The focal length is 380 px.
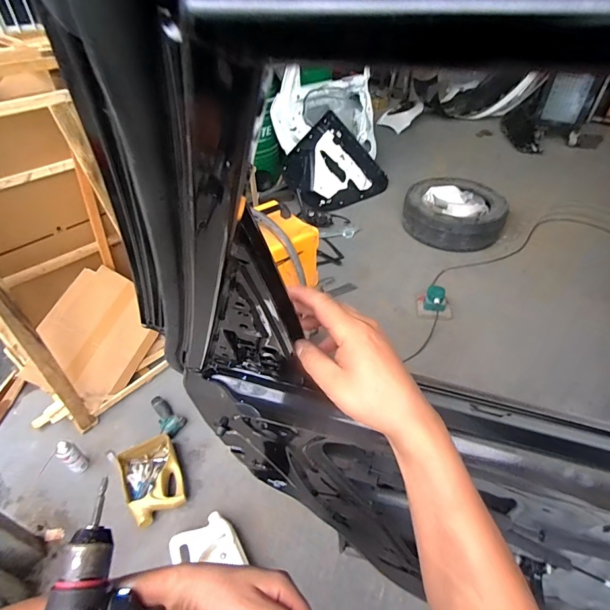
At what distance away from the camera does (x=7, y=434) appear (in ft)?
5.453

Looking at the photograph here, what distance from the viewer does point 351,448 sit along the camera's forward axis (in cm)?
54.9

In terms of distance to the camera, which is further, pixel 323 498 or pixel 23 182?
pixel 23 182

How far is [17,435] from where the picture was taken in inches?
65.40

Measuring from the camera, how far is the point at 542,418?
1.293 ft

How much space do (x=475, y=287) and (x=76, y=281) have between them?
2.235m

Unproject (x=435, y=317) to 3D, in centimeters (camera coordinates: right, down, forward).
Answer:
(71.3, 7.0, 208.4)

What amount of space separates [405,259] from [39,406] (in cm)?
223.7

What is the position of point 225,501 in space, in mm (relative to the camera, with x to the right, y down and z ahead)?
(-304, 751, 1458)

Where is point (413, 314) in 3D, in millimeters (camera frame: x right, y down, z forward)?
(623, 55, 2186)

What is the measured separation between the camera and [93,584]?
0.326 meters

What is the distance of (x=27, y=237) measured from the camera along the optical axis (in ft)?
5.223

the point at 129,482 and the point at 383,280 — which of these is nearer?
the point at 129,482

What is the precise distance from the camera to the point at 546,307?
2.242 m

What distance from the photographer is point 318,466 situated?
0.567 meters

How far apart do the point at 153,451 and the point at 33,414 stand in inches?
24.97

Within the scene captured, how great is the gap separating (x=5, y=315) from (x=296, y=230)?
99.3cm

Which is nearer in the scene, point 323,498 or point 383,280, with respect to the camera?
point 323,498

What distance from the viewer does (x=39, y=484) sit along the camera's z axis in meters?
1.509

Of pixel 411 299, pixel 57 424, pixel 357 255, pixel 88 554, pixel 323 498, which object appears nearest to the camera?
pixel 88 554

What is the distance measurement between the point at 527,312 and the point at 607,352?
0.419 meters

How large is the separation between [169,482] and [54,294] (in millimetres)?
974

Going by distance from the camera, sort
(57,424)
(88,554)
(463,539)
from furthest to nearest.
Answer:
(57,424)
(88,554)
(463,539)
